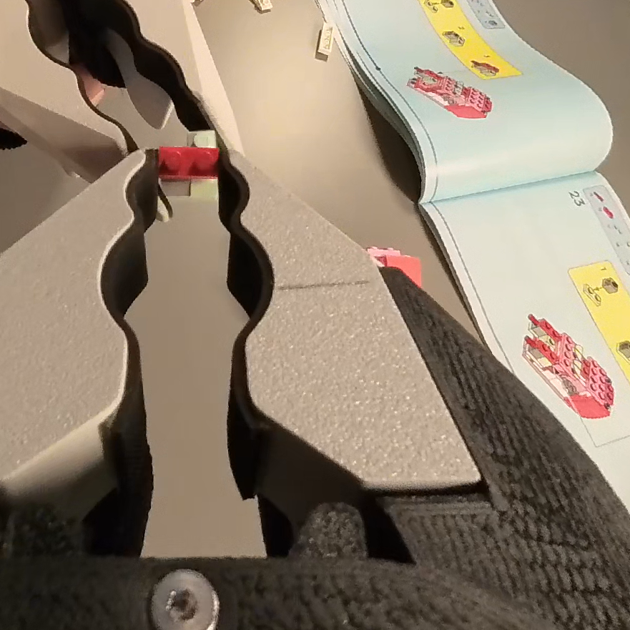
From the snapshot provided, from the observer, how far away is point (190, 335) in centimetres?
26.9

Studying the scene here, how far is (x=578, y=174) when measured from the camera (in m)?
0.381

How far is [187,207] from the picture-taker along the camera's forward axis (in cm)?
28.7

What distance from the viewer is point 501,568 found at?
0.067m

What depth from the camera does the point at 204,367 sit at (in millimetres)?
268

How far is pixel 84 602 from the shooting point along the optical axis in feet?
0.172

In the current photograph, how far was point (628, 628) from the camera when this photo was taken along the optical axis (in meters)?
0.066

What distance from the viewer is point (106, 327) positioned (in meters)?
0.081

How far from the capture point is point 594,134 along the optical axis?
1.199 feet
